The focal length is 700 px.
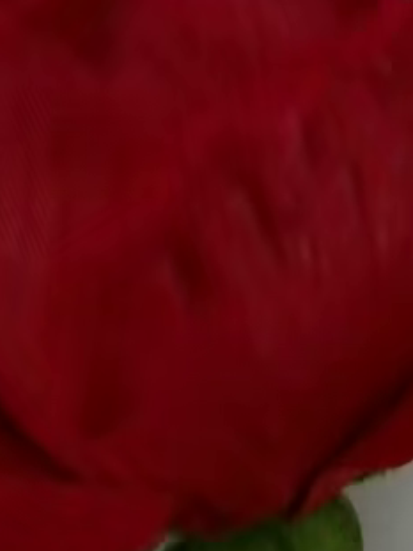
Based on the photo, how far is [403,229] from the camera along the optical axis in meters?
0.060

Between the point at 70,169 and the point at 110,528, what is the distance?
1.12 inches

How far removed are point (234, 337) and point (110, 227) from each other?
13 millimetres

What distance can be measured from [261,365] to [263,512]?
0.057 feet

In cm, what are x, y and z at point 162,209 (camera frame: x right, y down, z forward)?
(-0.3, -0.5, 5.3)

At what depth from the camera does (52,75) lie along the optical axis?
5.6 cm

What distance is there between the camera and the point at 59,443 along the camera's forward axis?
0.058 m

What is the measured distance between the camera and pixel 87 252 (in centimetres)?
5.4

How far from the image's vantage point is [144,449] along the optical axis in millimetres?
57

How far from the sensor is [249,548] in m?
0.066

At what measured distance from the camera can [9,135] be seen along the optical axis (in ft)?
0.182

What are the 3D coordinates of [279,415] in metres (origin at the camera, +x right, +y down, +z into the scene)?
(0.006, 0.012, 0.059)

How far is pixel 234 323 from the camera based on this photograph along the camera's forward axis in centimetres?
5.5

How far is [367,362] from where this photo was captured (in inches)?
2.46

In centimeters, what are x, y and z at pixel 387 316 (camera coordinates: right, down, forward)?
(1.6, 0.4, 6.2)
